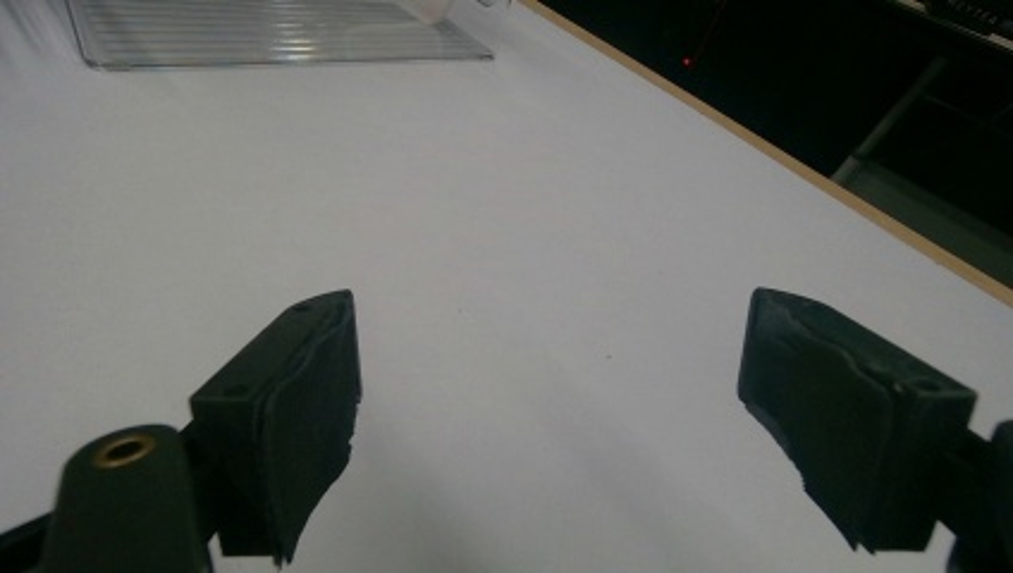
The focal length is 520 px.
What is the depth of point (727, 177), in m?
0.35
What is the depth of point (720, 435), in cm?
18.6
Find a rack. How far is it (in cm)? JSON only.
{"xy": [264, 29], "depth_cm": 31.2}
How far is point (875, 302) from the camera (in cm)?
28.8
